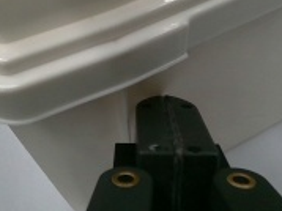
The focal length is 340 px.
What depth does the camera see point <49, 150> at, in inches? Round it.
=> 4 inches.
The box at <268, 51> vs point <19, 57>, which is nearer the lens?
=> Point <19, 57>.
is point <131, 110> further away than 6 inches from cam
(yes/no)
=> No.
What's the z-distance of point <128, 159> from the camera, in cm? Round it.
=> 9 centimeters.
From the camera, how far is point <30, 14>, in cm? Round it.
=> 6 centimeters.
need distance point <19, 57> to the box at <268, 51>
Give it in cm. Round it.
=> 10 centimeters.
